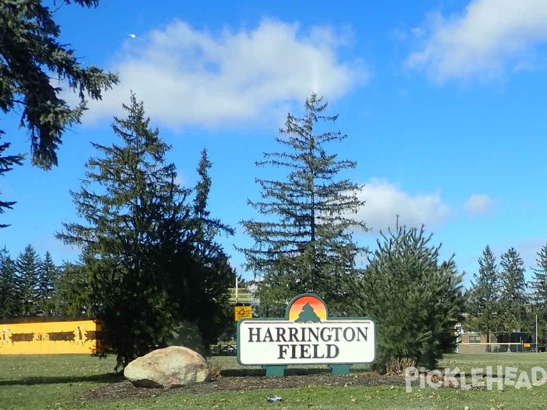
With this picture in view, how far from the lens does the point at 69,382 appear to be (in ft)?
63.4

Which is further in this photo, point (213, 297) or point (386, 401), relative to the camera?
point (213, 297)

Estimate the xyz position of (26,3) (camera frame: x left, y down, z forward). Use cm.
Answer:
(584, -478, 1584)

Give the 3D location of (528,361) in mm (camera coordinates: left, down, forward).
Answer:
(-13912, 8524, 36232)

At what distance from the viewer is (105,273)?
67.8 feet

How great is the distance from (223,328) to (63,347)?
31.1 meters

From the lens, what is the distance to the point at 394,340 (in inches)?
726

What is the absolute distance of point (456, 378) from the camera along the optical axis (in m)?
17.6

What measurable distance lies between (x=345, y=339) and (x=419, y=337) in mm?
2050

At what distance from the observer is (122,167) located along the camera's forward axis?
162ft

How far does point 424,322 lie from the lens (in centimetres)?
1850

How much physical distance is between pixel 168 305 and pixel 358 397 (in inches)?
276

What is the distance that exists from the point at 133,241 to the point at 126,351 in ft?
10.9

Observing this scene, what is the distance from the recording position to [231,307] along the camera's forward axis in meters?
23.2

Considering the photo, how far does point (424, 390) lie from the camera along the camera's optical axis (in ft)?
49.1

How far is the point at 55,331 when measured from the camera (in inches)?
1916

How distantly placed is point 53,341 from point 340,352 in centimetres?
3538

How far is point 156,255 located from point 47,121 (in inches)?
209

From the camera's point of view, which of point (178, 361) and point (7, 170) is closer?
point (178, 361)

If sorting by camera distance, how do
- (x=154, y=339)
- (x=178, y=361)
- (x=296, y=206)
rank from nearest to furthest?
(x=178, y=361) < (x=154, y=339) < (x=296, y=206)

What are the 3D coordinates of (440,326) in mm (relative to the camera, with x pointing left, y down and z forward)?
(-4657, 3378, 18515)

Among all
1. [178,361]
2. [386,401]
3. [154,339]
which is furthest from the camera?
[154,339]
